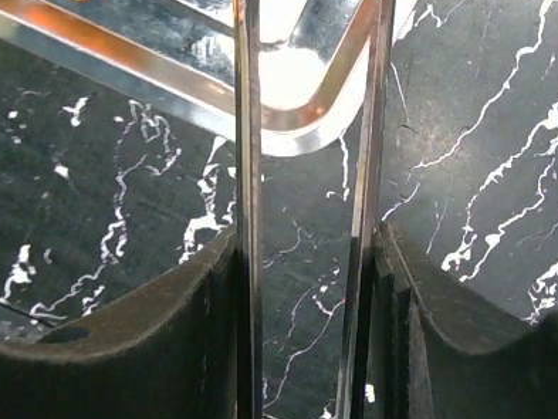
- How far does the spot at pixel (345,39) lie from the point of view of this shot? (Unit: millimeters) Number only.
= 238
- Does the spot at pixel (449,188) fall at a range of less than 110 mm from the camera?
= no
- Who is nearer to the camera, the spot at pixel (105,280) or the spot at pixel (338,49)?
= spot at pixel (338,49)
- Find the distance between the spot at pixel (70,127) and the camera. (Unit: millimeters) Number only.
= 277
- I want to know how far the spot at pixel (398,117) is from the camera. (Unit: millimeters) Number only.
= 254
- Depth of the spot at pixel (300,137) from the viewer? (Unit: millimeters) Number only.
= 256
